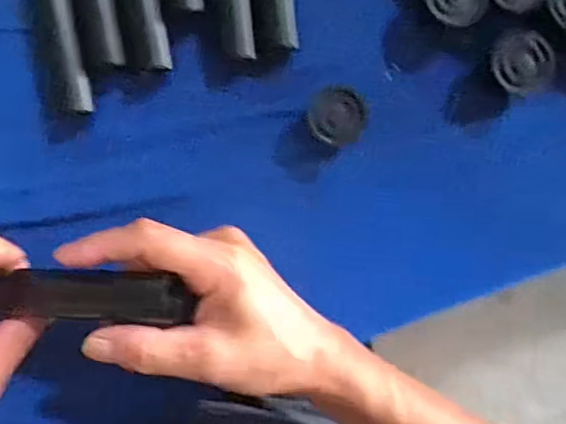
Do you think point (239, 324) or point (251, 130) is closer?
point (239, 324)

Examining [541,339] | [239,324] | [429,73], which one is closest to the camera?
[239,324]

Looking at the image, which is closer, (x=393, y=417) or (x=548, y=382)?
(x=393, y=417)

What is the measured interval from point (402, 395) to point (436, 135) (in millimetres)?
160

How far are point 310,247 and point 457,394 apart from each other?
88.0 centimetres

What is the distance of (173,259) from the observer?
278mm

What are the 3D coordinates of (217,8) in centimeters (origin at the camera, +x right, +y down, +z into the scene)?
(-3.9, -12.1, 33.2)

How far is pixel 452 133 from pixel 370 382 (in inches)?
6.41

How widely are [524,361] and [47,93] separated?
104.5cm

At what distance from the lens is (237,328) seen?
0.936ft

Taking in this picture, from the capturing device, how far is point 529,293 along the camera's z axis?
1082 mm

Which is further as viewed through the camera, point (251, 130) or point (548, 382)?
point (548, 382)

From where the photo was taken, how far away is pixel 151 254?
277 millimetres

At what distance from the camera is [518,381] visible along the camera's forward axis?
1128 mm

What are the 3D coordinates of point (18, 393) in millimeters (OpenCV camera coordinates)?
(-175, 120, 380)

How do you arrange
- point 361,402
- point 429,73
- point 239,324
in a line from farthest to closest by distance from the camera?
point 429,73, point 361,402, point 239,324

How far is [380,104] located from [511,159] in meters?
0.10

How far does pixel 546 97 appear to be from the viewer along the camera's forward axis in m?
0.36

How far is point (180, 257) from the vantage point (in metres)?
0.28

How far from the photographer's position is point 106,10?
326 mm

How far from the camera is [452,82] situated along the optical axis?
35.2 cm

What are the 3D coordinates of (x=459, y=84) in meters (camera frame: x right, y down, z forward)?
(0.108, -0.079, 0.352)

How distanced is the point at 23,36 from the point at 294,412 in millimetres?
301
